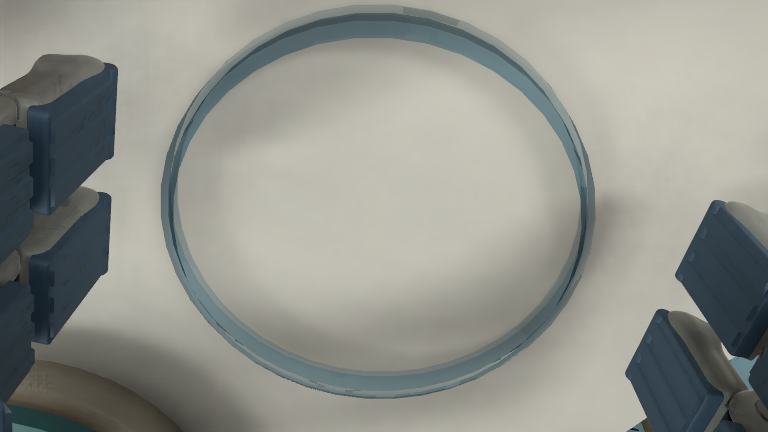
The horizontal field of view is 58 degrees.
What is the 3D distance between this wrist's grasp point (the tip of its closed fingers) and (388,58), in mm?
45

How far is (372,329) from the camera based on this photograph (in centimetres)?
20.3

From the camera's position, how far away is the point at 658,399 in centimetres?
14.8

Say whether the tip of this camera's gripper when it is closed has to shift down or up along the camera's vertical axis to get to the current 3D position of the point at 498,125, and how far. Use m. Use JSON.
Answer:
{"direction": "up", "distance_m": 0.026}

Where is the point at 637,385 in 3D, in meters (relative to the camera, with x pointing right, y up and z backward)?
(0.057, -0.038, -0.156)

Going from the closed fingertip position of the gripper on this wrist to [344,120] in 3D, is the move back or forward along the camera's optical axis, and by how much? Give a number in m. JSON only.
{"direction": "forward", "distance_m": 0.024}

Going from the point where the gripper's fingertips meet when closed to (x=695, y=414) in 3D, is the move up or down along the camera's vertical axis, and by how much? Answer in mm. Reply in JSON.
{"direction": "down", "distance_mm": 34}

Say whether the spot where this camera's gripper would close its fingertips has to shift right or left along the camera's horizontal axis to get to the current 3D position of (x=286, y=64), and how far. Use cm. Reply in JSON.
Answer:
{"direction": "left", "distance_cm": 2.6}

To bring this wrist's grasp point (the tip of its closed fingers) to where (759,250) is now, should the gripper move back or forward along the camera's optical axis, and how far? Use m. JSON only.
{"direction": "back", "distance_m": 0.023}

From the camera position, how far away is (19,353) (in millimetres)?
115

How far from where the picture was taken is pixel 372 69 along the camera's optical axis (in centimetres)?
16.7

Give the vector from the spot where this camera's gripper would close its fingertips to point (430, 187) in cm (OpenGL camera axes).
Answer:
(0.9, 1.1, -3.3)

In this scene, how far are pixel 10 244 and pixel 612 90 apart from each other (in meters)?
0.132

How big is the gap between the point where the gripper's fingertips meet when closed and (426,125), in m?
0.037

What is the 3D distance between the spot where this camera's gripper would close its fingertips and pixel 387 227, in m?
0.038

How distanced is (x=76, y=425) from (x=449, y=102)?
0.135 metres

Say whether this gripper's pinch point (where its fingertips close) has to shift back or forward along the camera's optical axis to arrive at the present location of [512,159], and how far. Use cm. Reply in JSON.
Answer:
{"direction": "forward", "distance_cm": 2.8}

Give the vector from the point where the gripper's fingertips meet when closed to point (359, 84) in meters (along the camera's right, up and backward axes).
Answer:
(-0.009, 0.036, -0.020)

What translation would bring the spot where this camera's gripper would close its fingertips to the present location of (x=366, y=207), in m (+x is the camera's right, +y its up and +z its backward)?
(-0.008, 0.006, -0.036)

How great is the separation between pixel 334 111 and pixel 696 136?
0.295 ft
